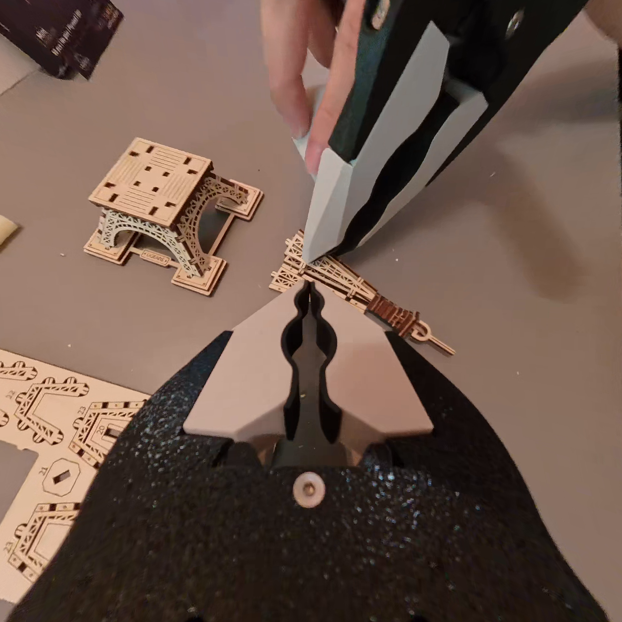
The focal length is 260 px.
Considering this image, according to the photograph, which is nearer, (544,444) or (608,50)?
(544,444)

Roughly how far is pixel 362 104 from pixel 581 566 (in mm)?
226

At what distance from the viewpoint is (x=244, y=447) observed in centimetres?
6.0

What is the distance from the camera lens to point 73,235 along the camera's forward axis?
0.167 meters

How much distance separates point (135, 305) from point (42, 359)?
0.054 meters

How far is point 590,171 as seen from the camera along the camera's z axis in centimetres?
21.0

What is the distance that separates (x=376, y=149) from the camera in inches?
3.87

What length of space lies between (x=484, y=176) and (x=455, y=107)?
12.6cm

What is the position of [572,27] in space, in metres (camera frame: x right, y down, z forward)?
(0.273, -0.296, 0.272)

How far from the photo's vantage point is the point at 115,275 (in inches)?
6.29

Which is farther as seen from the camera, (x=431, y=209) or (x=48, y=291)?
(x=431, y=209)

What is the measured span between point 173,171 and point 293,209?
0.075 m

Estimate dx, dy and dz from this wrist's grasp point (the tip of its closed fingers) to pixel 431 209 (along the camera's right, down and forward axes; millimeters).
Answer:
(88, -60, 37)

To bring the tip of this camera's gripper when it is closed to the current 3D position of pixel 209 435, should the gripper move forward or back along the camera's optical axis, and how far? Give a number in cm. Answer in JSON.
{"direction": "back", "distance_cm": 8.9}

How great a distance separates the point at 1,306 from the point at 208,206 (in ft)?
0.429

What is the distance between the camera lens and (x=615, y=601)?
123 millimetres

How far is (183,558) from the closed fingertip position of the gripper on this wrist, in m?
0.125

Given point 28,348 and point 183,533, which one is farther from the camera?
point 28,348

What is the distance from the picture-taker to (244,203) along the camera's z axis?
174 mm

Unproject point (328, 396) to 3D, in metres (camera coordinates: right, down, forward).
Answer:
(0.005, 0.024, 0.073)

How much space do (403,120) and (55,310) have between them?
20.2 centimetres

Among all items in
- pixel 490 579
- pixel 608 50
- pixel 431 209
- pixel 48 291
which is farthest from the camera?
pixel 608 50

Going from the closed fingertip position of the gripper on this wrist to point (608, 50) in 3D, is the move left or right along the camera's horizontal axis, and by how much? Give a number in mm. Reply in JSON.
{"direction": "right", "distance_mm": 300}

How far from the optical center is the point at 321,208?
0.389ft

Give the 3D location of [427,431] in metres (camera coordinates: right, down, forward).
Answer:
(0.029, 0.030, 0.065)

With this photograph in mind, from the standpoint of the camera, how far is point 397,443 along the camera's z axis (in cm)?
6.2

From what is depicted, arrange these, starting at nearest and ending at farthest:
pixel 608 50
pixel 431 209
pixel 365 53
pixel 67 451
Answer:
1. pixel 365 53
2. pixel 67 451
3. pixel 431 209
4. pixel 608 50
